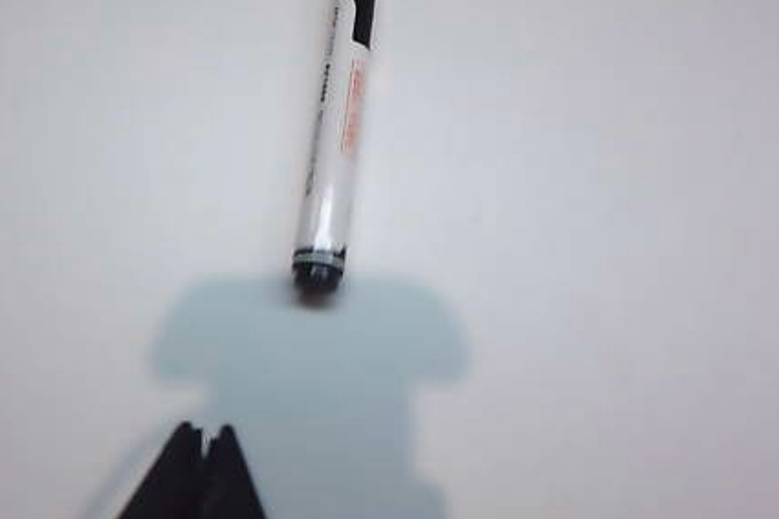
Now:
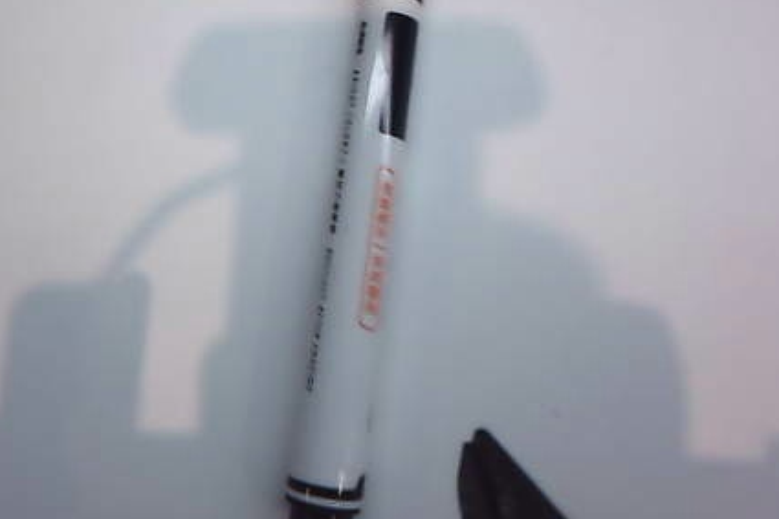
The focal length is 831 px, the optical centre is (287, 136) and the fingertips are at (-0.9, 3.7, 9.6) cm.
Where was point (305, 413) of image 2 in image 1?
[305, 209]
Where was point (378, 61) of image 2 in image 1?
[351, 0]
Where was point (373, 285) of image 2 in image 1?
[350, 130]
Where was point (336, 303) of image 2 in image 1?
[326, 140]
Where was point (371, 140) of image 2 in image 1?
[347, 45]
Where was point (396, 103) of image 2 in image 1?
[363, 26]
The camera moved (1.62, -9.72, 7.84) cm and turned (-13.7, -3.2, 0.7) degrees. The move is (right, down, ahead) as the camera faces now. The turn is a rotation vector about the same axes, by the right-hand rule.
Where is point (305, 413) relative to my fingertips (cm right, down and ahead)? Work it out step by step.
Match in image 1: (305, 209)
Lens distortion: small
Without the rotation = (305, 209) rotated by (13.7, 3.2, -0.7) degrees = (352, 8)
Shift in y = 8 − 413 = -405 px
Pixels from centre = 8 − 136 = -128 px
Depth = (focal length × move down − pixels from centre × move ahead) / shift = (831 × (-9.72) − (-128) × 7.84) / (-405) = (-8077.32 − (-1003.52)) / (-405) = -7073.8 / (-405) = 17.5 cm
Right of the camera = (x − centre x) × depth / focal length = (305 − 287) × 17.5 / 831 = 0.4 cm
Down from the camera = (y − centre y) × depth / focal length = (413 − 136) × 17.5 / 831 = 5.8 cm
From the fingertips = (right, down, depth) − fingertips = (0.4, 5.8, 17.5) − (-0.9, 3.7, 9.6) = (1.3, 2.1, 7.9) cm
If I closed now, would that point be between the fingertips? no
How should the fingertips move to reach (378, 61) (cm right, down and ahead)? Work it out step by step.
Match in image 1: (351, 0)
Lens distortion: small
Without the rotation = (351, 0) rotated by (13.7, 3.2, -0.7) degrees = (401, -219)
Shift in y = -219 − 61 = -280 px
Pixels from centre = -219 − 136 = -355 px
Depth = (focal length × move down − pixels from centre × move ahead) / shift = (831 × (-9.72) − (-355) × 7.84) / (-280) = (-8077.32 − (-2783.2)) / (-280) = -5294.12 / (-280) = 18.9 cm
Right of the camera = (x − centre x) × depth / focal length = (378 − 287) × 18.9 / 831 = 2.1 cm
Down from the camera = (y − centre y) × depth / focal length = (61 − 136) × 18.9 / 831 = -1.7 cm
From the fingertips = (right, down, depth) − fingertips = (2.1, -1.7, 18.9) − (-0.9, 3.7, 9.6) = (3.0, -5.4, 9.3) cm
If I closed now, would that point be between the fingertips? no
